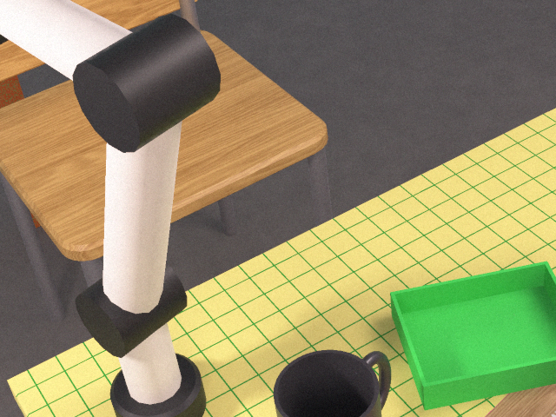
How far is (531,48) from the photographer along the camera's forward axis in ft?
8.346

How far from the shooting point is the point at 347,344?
3.149ft

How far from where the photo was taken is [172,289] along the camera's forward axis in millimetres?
831

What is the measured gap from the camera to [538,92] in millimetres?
2404

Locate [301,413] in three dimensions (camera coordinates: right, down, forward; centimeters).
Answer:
(1.8, 16.2, 84.8)

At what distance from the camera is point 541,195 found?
1.083 metres

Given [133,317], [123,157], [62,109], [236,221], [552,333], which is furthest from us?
[236,221]

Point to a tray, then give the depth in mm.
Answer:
(479, 334), 946 mm

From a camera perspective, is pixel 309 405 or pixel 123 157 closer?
pixel 123 157

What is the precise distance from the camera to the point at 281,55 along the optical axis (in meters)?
2.650

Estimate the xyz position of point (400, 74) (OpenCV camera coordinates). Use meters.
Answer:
(0.288, -0.315, 2.524)

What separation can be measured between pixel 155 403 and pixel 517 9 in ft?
6.690

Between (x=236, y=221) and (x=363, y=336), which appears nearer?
(x=363, y=336)

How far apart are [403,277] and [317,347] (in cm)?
11.6

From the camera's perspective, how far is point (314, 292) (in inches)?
39.97

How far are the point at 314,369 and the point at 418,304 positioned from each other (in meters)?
0.180

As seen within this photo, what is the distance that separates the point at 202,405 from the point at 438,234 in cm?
30.1

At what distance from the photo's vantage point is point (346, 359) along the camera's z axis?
2.675ft
